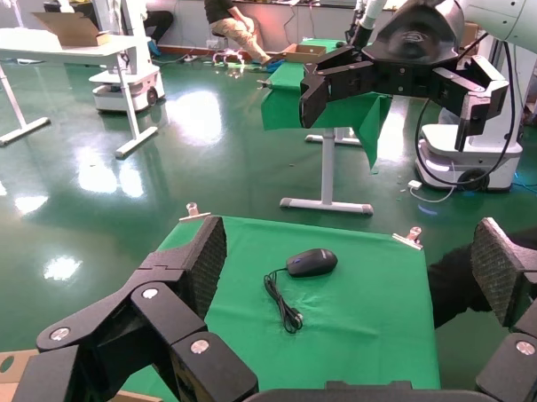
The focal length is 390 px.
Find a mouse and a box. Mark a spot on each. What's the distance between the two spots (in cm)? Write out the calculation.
Mouse: pixel (312, 263), depth ≈ 77.2 cm
Box: pixel (72, 27), depth ≈ 235.0 cm
Offset in the image plane ≈ 196.5 cm
Depth offset = 235.0 − 77.2 = 157.8 cm
Straight-line distance = √(offset in the image plane² + depth offset²) = √(196.5² + 157.8²) = 252.0 cm
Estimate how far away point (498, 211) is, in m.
2.182
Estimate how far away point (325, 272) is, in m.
0.783
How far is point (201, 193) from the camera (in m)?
2.206
